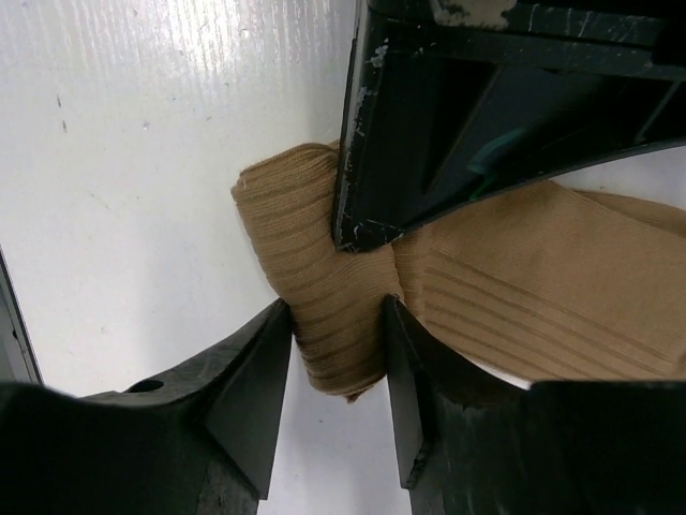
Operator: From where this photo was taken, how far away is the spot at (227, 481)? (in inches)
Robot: ~3.0 inches
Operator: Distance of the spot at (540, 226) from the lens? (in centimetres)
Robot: ~15.5 centimetres
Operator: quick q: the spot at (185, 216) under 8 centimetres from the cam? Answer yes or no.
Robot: no
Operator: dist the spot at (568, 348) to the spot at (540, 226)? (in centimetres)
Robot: ~5.3 centimetres
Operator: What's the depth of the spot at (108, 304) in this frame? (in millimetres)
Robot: ~161 millimetres
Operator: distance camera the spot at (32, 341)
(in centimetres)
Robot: ~16.3 centimetres
